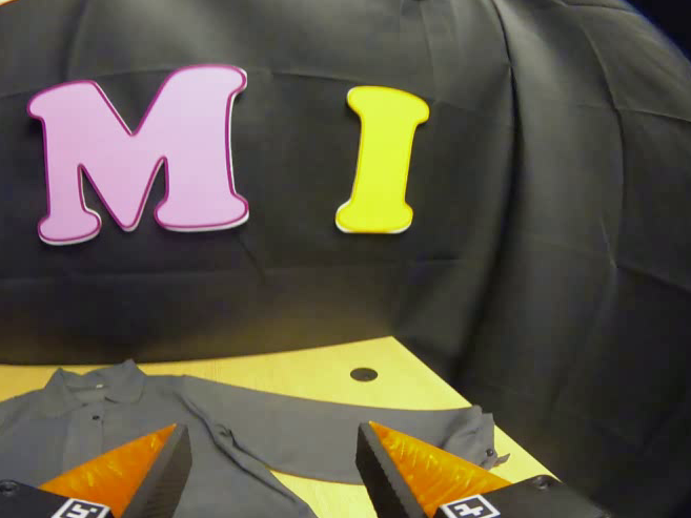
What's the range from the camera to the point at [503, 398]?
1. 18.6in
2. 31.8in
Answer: 2
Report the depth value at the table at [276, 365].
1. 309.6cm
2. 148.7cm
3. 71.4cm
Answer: 3
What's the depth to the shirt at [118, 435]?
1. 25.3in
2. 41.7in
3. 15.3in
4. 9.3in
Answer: 3
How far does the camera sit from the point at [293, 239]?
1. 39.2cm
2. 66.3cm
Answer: 2
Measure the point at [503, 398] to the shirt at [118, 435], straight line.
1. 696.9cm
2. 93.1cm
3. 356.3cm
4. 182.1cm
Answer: 2
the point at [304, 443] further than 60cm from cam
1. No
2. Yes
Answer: 1
